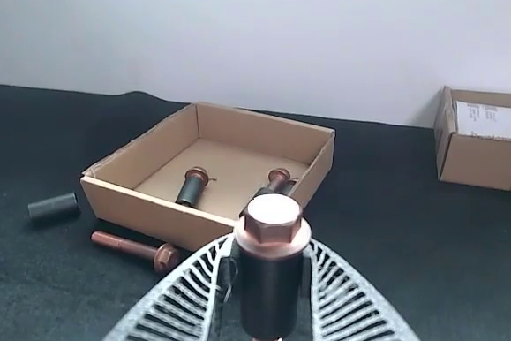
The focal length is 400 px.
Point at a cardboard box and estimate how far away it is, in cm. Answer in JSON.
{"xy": [224, 137], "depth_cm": 42.5}
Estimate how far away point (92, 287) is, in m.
0.284
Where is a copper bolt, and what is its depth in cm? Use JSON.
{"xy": [165, 256], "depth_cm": 28.0}
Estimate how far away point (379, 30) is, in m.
0.425
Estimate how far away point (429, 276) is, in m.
0.287
